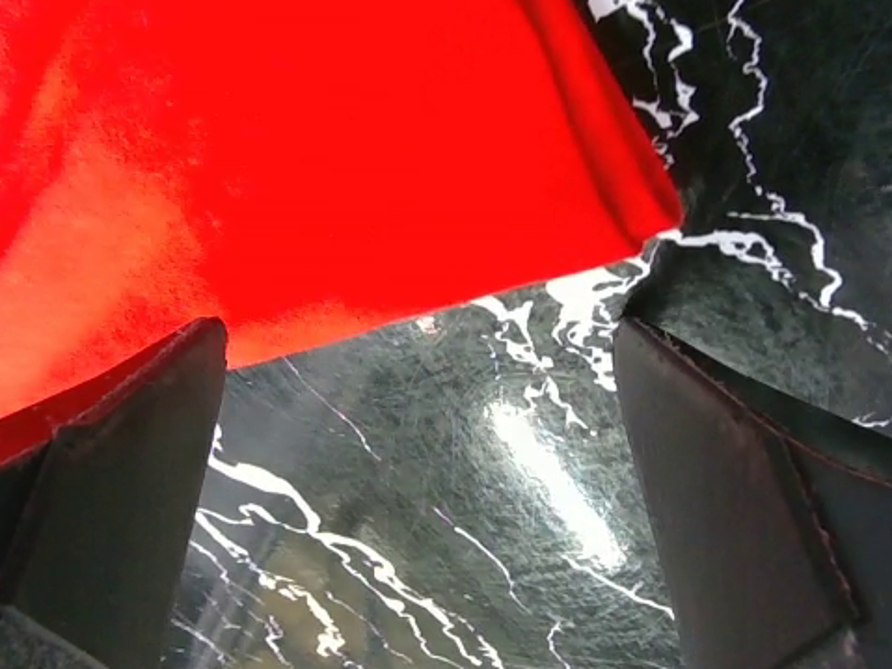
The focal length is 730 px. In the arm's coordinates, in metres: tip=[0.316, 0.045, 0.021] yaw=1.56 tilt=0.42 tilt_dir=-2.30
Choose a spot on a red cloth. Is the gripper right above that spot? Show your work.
Red cloth: at (243, 56)
Spot straight below the gripper: (429, 313)
Error right in the image ≈ -0.036 m
Error up in the image ≈ 0.053 m
Image right, in the arm's axes = (cos(yaw), sin(yaw)) = (cos(1.56), sin(1.56)) = (0.011, 1.000)
Image up, in the arm's axes = (-sin(yaw), cos(yaw)) = (-1.000, 0.011)
Move = error right × image right + error up × image up = -0.036 × (0.011, 1.000) + 0.053 × (-1.000, 0.011) = (-0.053, -0.035) m
New position = tip + move = (0.316, 0.045) + (-0.053, -0.035) = (0.263, 0.010) m
Length of the move = √((-0.053)² + (-0.035)²) = 0.064 m
Lined up (within 0.02 m)? 0.064 ≥ 0.02, so no
